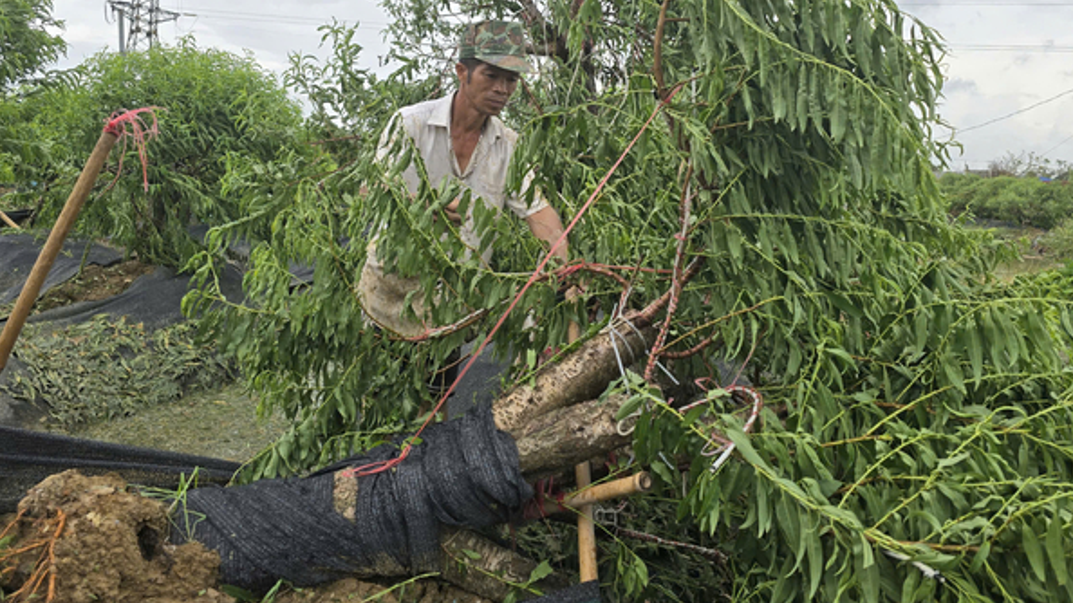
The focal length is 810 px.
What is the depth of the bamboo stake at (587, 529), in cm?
213.7
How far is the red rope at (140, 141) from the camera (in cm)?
199.7
